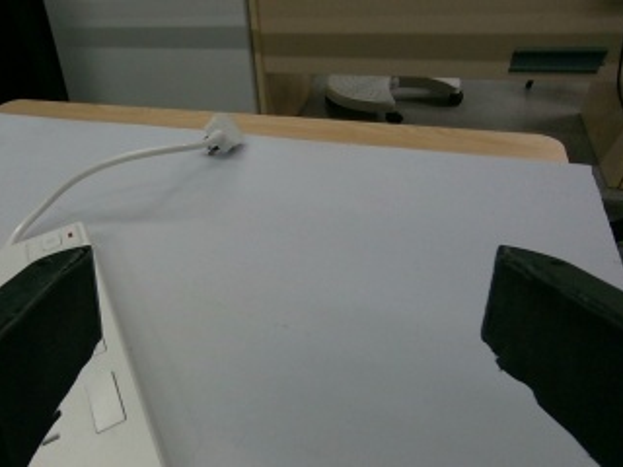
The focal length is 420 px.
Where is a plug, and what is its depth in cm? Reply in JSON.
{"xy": [222, 131], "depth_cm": 40.7}
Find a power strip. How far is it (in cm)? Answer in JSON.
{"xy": [100, 434], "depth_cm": 18.6}
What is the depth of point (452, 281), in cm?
26.3
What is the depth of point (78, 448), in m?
0.182
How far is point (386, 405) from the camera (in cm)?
20.4
